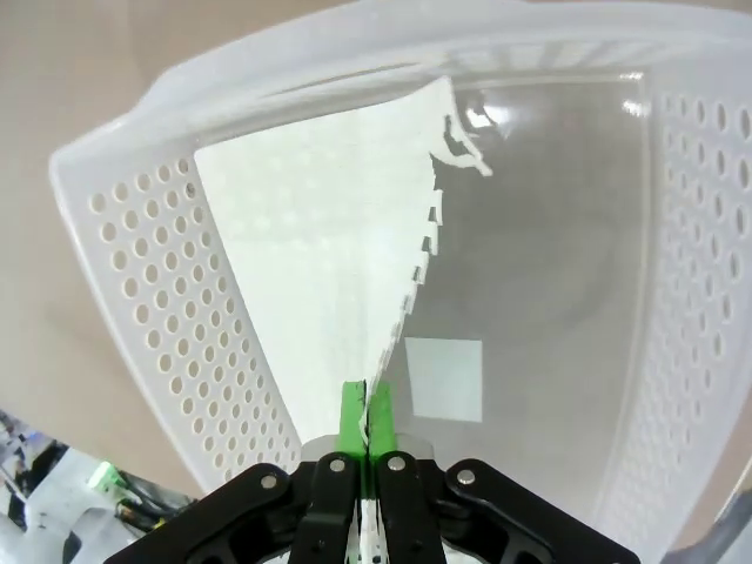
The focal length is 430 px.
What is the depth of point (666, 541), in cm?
11.3
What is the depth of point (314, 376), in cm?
22.3
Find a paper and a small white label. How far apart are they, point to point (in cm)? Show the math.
Paper: at (319, 269), depth ≈ 19.0 cm
Small white label: at (444, 380), depth ≈ 20.0 cm
Difference across the image ≈ 7.8 cm
Depth difference = 20.0 − 19.0 = 1.0 cm
Straight-line distance = √(difference across the image² + depth difference²) = √(7.8² + 1.0²) = 7.9 cm
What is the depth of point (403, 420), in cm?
22.1
